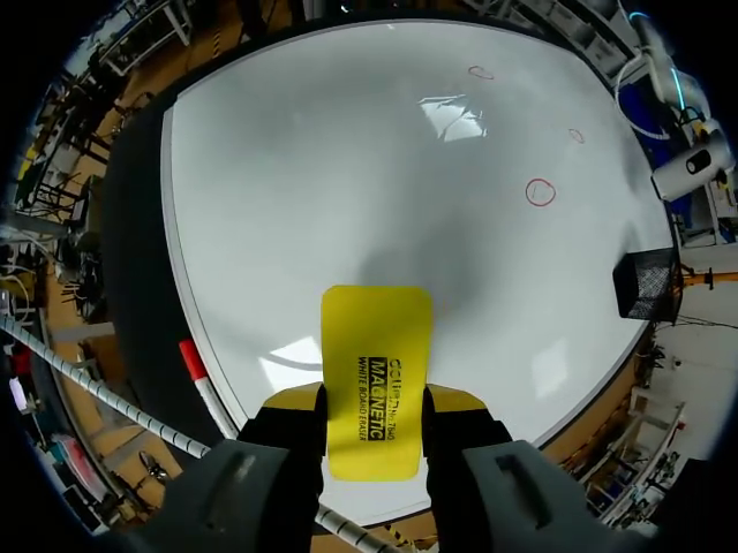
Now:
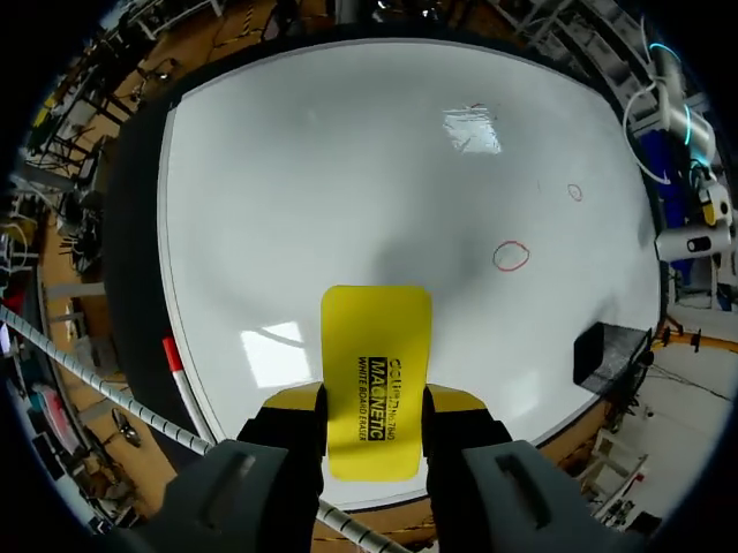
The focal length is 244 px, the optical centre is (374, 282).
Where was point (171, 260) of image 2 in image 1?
[182, 249]
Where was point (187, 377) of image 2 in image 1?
[212, 384]
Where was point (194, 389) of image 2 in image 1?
[222, 398]
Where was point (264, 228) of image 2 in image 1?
[292, 190]
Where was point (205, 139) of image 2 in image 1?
[211, 124]
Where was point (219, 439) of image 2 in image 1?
hidden
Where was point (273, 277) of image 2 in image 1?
[309, 238]
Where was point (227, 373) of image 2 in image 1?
[263, 367]
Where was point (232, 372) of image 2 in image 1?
[269, 365]
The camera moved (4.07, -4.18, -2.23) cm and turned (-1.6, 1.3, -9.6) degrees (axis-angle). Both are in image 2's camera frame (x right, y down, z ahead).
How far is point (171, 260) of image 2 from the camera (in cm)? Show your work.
Same point in image 1: (182, 249)
Lens distortion: too large to triangulate
Estimated depth ≈ 18.7 cm
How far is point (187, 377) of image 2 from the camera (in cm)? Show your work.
Same point in image 1: (212, 384)
Lens distortion: too large to triangulate
Estimated depth ≈ 19.1 cm
